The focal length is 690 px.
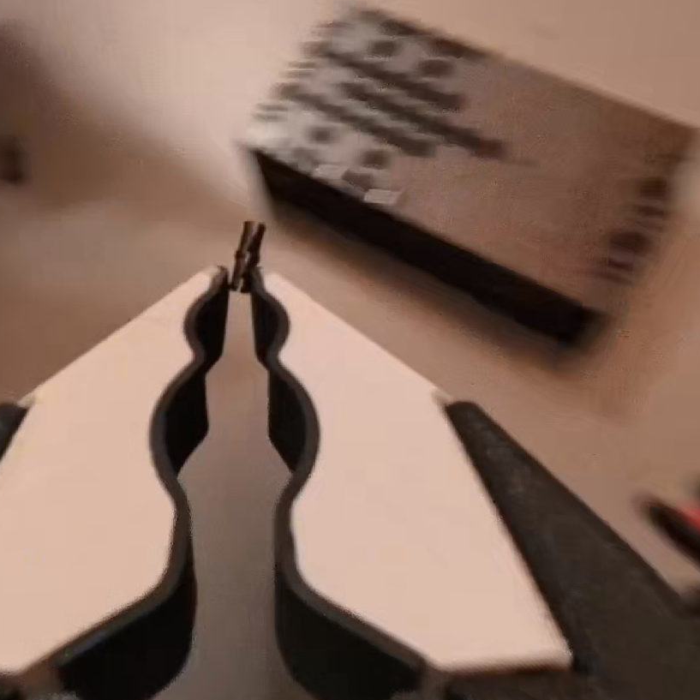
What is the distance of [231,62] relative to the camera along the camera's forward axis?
0.228 meters

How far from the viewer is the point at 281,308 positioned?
0.393ft

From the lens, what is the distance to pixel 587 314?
17.3 cm

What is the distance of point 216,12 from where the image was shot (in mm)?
236

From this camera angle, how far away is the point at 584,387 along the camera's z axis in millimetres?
190
